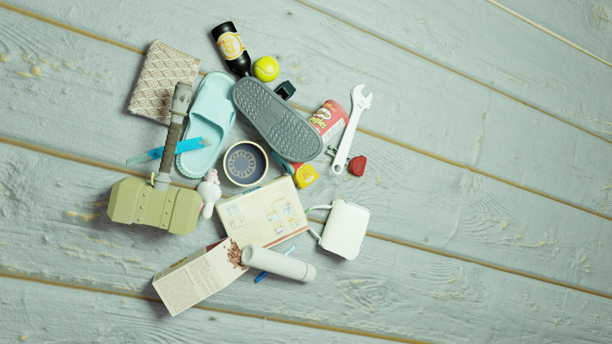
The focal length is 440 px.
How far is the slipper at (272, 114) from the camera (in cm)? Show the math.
Edges: (237, 81), (313, 158)
Physical size parallel to the image plane ≈ 27.1 cm
Size in pixels = √((313 - 237)² + (158 - 81)²) = 108 px
Depth = focal length · physical size / size in pixels = 440 · 27.1 / 108 = 110.4 cm
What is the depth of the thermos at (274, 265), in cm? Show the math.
Edges: (241, 252), (316, 274)
Physical size parallel to the image plane ≈ 19.9 cm
Size in pixels = √((316 - 241)² + (274 - 252)²) = 78 px
Depth = focal length · physical size / size in pixels = 440 · 19.9 / 78 = 112.3 cm
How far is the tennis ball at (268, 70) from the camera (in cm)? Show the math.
Edges: (253, 69), (279, 69)
Physical size parallel to the image plane ≈ 6.8 cm
Size in pixels = 279 - 253 = 26 px
Depth = focal length · physical size / size in pixels = 440 · 6.8 / 26 = 115.1 cm
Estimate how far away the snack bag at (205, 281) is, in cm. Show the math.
Edges: (160, 297), (241, 251)
Physical size parallel to the image plane ≈ 22.5 cm
Size in pixels = √((241 - 160)² + (297 - 251)²) = 93 px
Depth = focal length · physical size / size in pixels = 440 · 22.5 / 93 = 106.5 cm
